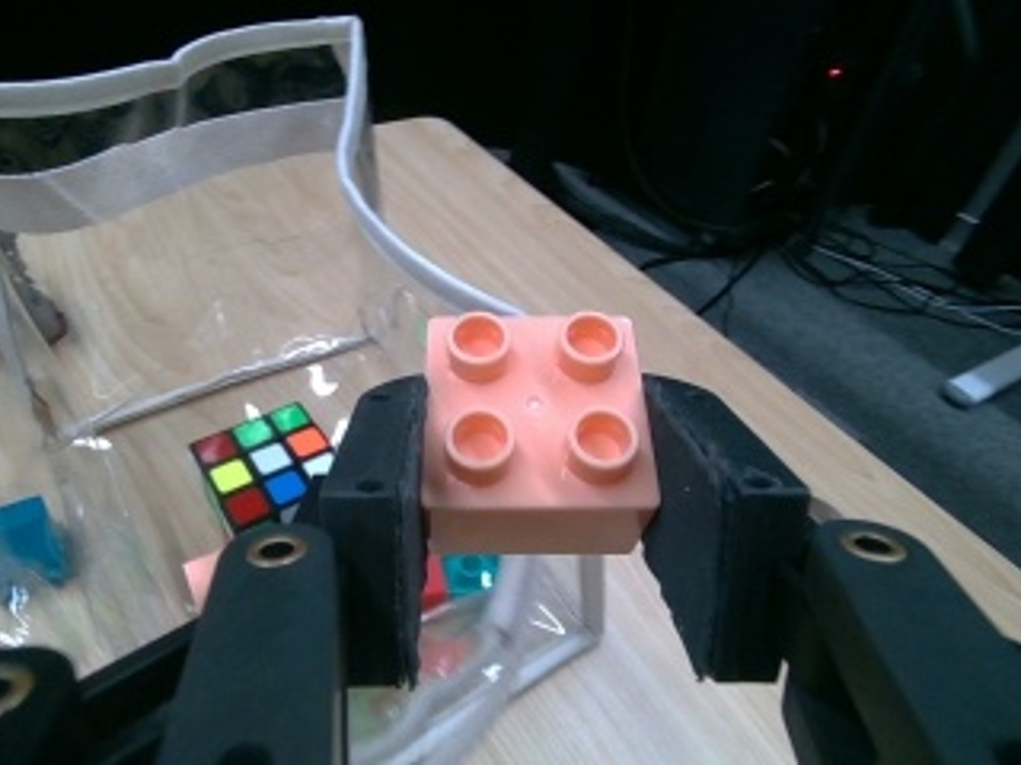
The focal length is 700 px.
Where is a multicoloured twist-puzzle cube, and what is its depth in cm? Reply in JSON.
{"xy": [263, 457], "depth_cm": 31.5}
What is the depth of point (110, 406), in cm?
40.5
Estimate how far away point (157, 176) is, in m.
0.306
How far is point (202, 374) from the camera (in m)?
0.430
